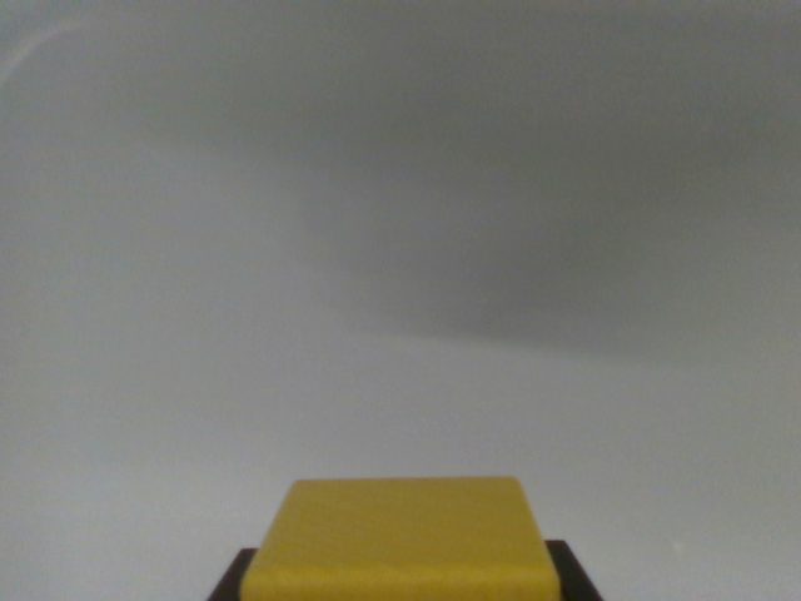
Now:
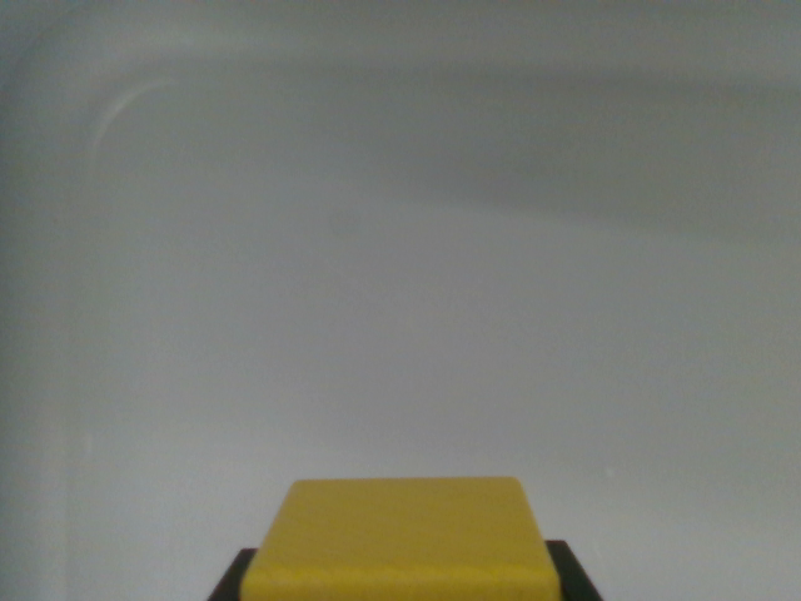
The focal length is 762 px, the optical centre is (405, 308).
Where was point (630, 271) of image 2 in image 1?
[709, 276]
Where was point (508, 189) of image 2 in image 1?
[545, 165]
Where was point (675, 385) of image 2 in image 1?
[768, 429]
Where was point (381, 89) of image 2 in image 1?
[372, 28]
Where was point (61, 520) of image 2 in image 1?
out of view
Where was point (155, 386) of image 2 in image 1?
[69, 429]
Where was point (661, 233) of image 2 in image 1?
[752, 225]
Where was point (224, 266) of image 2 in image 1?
[161, 268]
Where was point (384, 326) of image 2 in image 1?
[377, 349]
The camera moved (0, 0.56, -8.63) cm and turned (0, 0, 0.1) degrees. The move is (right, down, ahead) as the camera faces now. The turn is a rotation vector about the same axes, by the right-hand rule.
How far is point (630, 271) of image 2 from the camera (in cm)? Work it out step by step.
Match in image 1: (709, 276)
Lens distortion: small
Without the rotation = (709, 276) rotated by (0, 0, -0.1) degrees = (709, 275)
Shift in x = 709 - 630 = 79 px
Pixels from centre = 709 - 405 = 304 px
Depth = (focal length × move right - pixels from centre × move ahead) / shift = (762 × 0 - 304 × (-8.63)) / 79 = (0 - (-2623.52)) / 79 = 2623.52 / 79 = 33.2 cm
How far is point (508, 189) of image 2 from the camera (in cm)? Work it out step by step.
Match in image 1: (545, 165)
Lens distortion: small
Without the rotation = (545, 165) rotated by (0, 0, -0.1) degrees = (545, 165)
Shift in x = 545 - 508 = 37 px
Pixels from centre = 545 - 405 = 140 px
Depth = (focal length × move right - pixels from centre × move ahead) / shift = (762 × 0 - 140 × (-8.63)) / 37 = (0 - (-1208.2)) / 37 = 1208.2 / 37 = 32.7 cm
